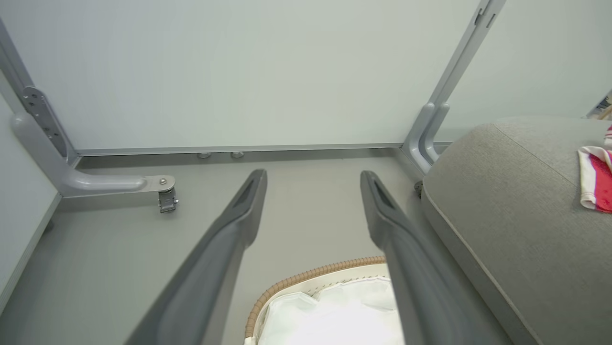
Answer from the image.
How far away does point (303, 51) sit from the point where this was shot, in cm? approx. 51.3cm
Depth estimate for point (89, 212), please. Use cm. approx. 50.1cm
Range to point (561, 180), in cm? approx. 35.6cm
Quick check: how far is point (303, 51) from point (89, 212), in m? approx. 0.599m
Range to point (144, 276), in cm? approx. 43.2cm
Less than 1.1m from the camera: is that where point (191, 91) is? yes
